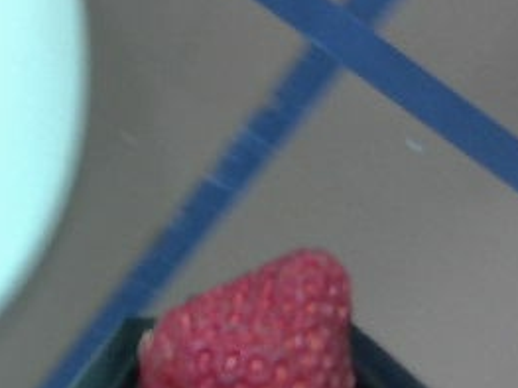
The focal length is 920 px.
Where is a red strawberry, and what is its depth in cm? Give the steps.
Location: (247, 377)
Endpoints: (140, 382), (353, 382)
Apparent span = 353 − 140 = 213 px
Actual span ≈ 3.0 cm
Depth = focal length × actual span / apparent span = 920 × 3.0 / 213 = 13.0 cm
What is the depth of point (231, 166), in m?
0.215
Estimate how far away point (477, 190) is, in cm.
21.0
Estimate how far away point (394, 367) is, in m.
0.132
